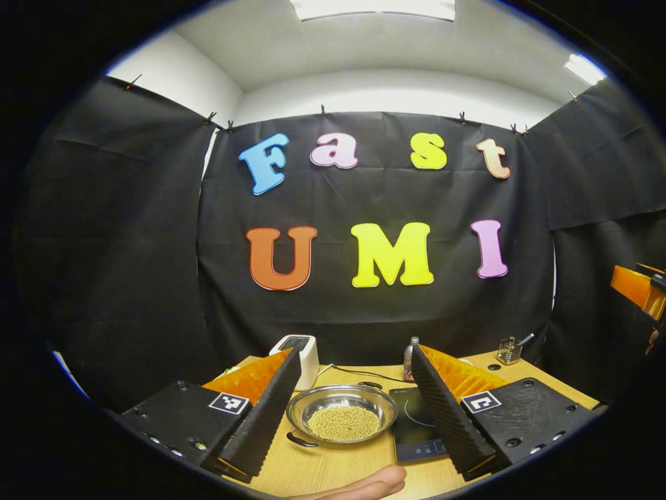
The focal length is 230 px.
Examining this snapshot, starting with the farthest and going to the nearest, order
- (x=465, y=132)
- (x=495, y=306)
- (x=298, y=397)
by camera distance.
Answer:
(x=465, y=132)
(x=495, y=306)
(x=298, y=397)

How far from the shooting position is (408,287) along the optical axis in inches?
34.26

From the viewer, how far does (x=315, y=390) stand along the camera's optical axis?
1.538 ft

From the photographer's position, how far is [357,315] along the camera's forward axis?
86.7cm

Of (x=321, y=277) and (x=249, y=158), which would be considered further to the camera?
(x=249, y=158)

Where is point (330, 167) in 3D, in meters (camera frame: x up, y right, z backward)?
(0.436, -0.020, -0.974)

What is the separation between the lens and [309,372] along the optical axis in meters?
0.575

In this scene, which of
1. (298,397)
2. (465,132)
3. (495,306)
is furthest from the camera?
(465,132)

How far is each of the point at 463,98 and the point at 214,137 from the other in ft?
6.697

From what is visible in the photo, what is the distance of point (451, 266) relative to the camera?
2.794ft

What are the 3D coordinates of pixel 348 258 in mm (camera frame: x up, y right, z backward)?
(-41, 64, -914)

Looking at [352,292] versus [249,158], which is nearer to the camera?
[352,292]

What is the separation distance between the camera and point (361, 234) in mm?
927

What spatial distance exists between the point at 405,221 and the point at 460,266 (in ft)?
1.097

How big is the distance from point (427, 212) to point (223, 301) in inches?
40.38

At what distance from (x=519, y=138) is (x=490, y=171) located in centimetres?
46.6

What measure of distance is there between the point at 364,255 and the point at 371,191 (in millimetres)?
331

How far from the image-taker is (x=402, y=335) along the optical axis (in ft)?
2.725

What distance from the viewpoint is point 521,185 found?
799 mm

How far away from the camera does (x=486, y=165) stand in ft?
2.902

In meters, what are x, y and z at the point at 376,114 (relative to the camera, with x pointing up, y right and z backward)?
(0.857, 0.213, -1.006)

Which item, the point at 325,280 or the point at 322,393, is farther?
the point at 325,280

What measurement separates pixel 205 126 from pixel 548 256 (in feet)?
6.647
